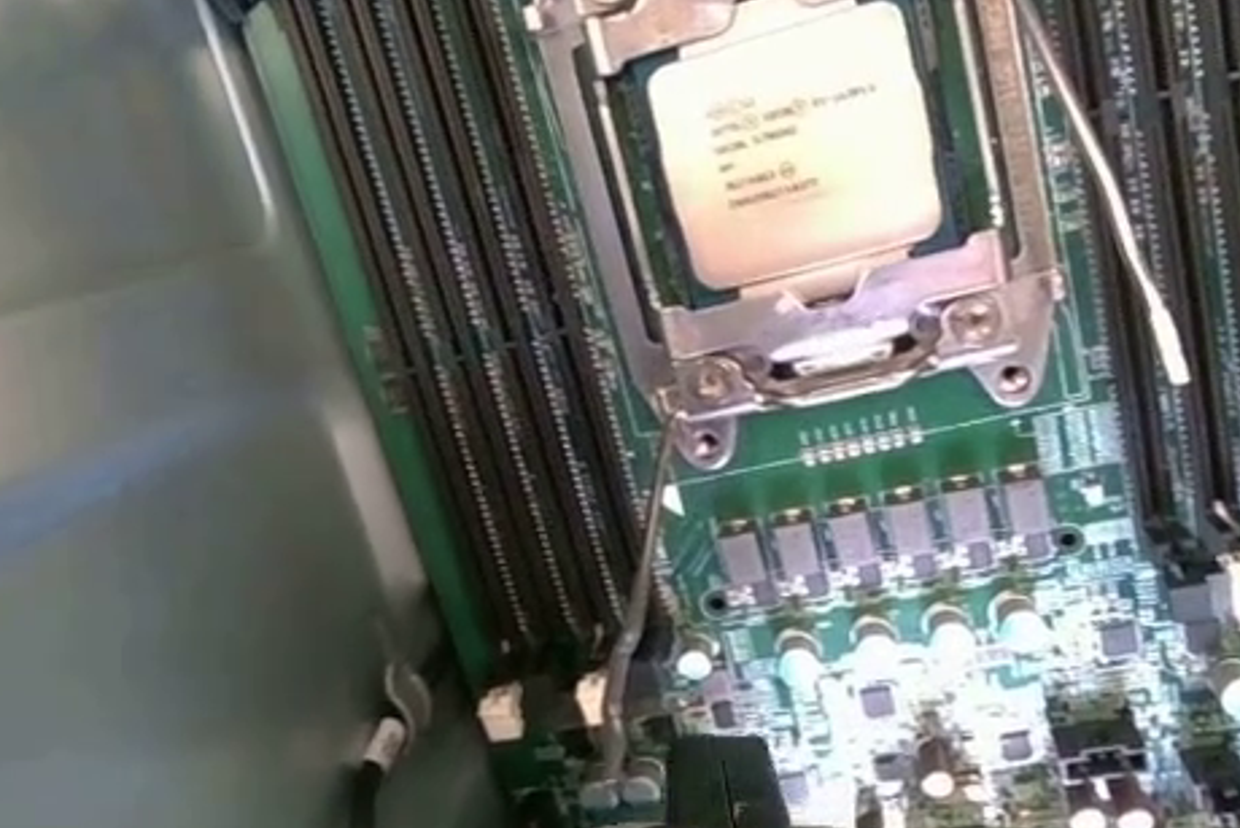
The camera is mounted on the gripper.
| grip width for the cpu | 4.3 cm |
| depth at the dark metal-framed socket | 17.5 cm |
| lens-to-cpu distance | 17.2 cm |
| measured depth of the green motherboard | 18.9 cm |
